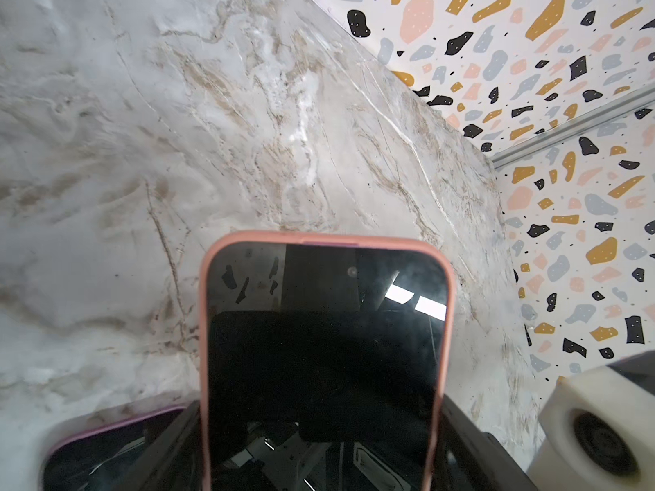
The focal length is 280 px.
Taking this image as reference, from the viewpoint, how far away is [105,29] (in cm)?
19.3

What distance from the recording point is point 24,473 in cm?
12.0

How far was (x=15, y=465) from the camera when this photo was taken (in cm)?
11.8

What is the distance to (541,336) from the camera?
69.0 centimetres

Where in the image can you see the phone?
(324, 340)

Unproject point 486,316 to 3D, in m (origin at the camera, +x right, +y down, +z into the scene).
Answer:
(0.294, 0.125, 0.524)

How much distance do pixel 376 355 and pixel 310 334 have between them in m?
0.020

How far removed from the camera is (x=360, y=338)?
0.266 feet

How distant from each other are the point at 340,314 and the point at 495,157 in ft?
2.902

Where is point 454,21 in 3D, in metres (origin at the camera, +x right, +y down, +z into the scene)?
(0.195, -0.323, 0.455)

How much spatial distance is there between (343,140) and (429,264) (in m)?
0.296

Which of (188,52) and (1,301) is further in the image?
(188,52)

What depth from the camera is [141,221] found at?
0.179 m

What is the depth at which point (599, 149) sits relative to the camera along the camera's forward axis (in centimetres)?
67.2

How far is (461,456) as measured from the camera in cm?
7.0

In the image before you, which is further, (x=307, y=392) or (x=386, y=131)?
(x=386, y=131)

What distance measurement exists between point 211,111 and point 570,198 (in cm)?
82.0
